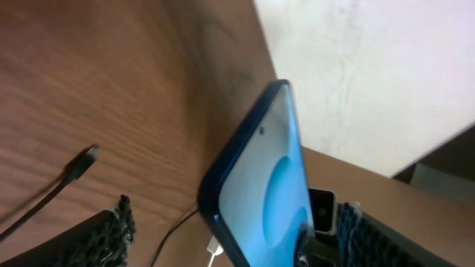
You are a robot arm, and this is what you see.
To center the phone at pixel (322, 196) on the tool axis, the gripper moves 84 mm right and 92 mm down.
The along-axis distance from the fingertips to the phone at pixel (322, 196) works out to 119 mm.
